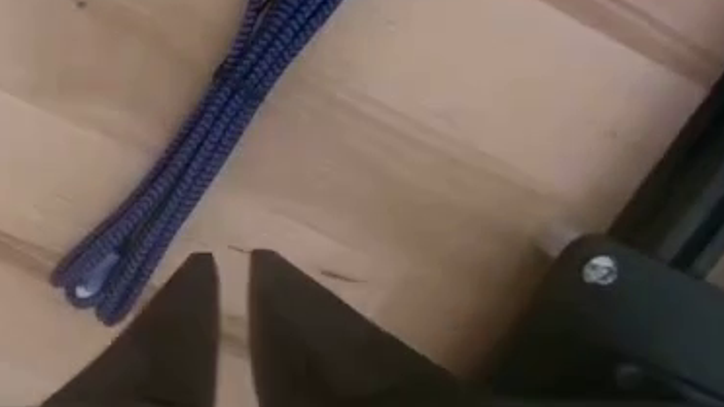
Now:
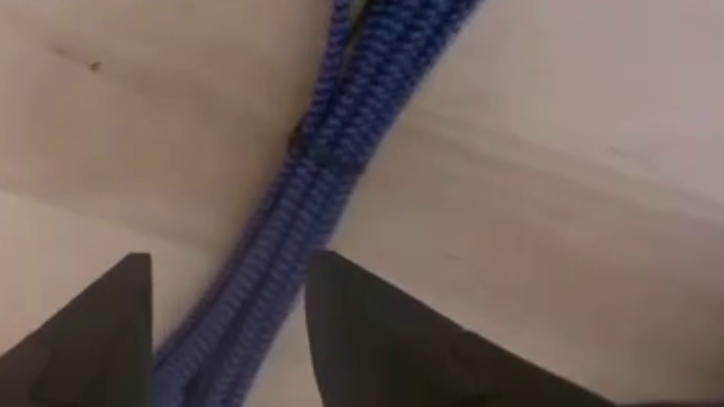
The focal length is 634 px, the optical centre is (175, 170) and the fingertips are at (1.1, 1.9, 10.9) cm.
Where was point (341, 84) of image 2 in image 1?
[253, 38]
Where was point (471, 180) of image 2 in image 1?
[337, 120]
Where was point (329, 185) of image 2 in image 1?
[238, 106]
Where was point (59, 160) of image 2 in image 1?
[42, 70]
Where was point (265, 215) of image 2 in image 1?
[192, 125]
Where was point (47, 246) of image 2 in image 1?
[23, 135]
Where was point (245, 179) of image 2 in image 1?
[177, 100]
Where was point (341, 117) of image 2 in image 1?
[251, 60]
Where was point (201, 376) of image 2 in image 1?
[128, 241]
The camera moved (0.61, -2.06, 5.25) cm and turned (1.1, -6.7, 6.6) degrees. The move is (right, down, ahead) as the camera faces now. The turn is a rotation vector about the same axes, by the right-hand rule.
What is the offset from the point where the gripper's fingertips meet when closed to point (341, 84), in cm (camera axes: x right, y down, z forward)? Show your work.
Same point in image 1: (253, 38)
Lens distortion: small
With the camera's turn undone = (253, 38) rotated by (-1.1, 6.7, -6.6) degrees = (314, 36)
Parallax in y = 36 - 84 = -48 px
Pixels from centre = 36 - 170 = -134 px
Depth = (focal length × move down - pixels from centre × move ahead) / parallax = (634 × (-2.06) - (-134) × 5.25) / (-48) = (-1306.04 - (-703.5)) / (-48) = -602.54 / (-48) = 12.6 cm
Right of the camera = (x - centre x) × depth / focal length = (341 - 175) × 12.6 / 634 = 3.3 cm
Down from the camera = (y - centre y) × depth / focal length = (84 - 170) × 12.6 / 634 = -1.7 cm
Offset = (right, down, depth) - fingertips = (3.3, -1.7, 12.6) - (1.1, 1.9, 10.9) = (2.2, -3.6, 1.7) cm
Between the fingers? no
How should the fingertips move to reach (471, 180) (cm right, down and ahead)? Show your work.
Same point in image 1: (337, 120)
Lens distortion: small
With the camera's turn undone = (337, 120) rotated by (-1.1, 6.7, -6.6) degrees = (412, 107)
Parallax in y = 107 - 180 = -73 px
Pixels from centre = 107 - 170 = -63 px
Depth = (focal length × move down - pixels from centre × move ahead) / parallax = (634 × (-2.06) - (-63) × 5.25) / (-73) = (-1306.04 - (-330.75)) / (-73) = -975.29 / (-73) = 13.4 cm
Right of the camera = (x - centre x) × depth / focal length = (471 - 175) × 13.4 / 634 = 6.3 cm
Down from the camera = (y - centre y) × depth / focal length = (180 - 170) × 13.4 / 634 = 0.2 cm
Offset = (right, down, depth) - fingertips = (6.3, 0.2, 13.4) - (1.1, 1.9, 10.9) = (5.2, -1.7, 2.5) cm
Between the fingers? no
